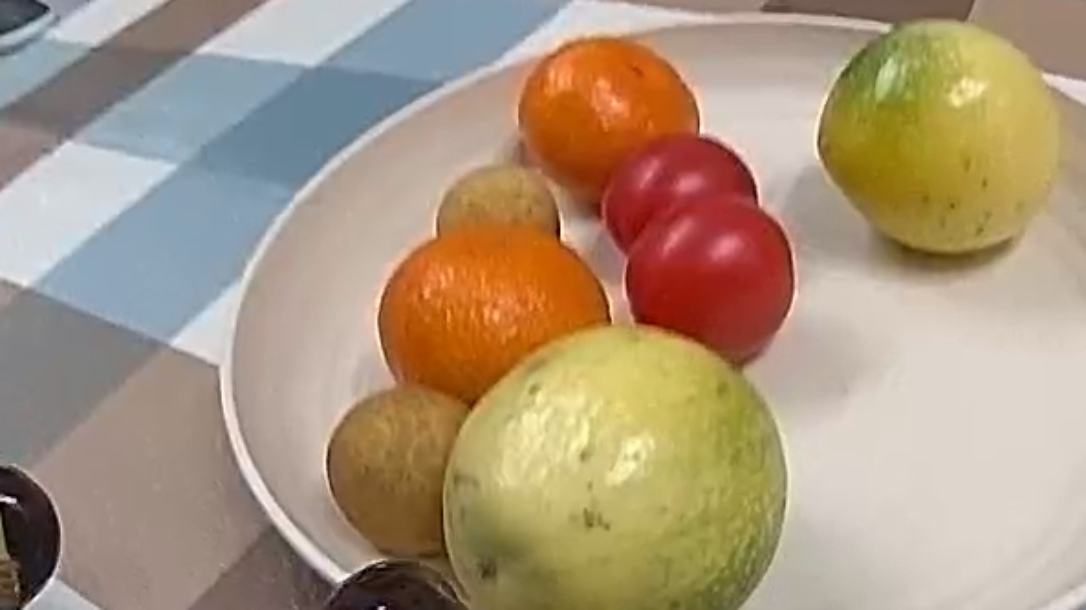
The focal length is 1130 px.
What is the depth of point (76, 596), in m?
0.242
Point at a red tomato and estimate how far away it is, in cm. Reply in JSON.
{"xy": [715, 275], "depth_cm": 22.2}
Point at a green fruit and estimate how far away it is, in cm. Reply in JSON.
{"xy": [612, 490], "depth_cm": 15.9}
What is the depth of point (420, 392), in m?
0.212
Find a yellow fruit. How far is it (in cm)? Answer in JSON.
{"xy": [389, 447], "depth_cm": 20.3}
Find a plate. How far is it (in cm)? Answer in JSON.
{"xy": [999, 431], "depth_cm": 20.8}
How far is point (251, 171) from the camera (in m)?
0.369
